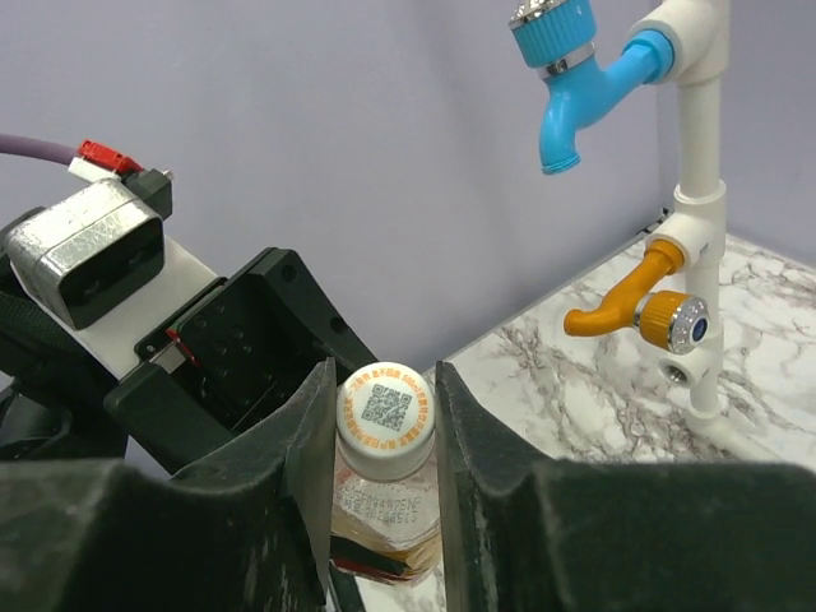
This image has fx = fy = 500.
Operator: Were the wrist camera rolled upside down about its lens axis, would the bottle at pixel (386, 532) show up to the right or left of the orange tap?
Robot: right
Operator: If the orange tap were dragged vertically to the bottom of the photo, would the bottom-right quarter contain it?
Robot: yes
Operator: If pixels are streamed from the bottom row upward, does the bottle at pixel (386, 532) arrive after the orange tap?
Robot: no
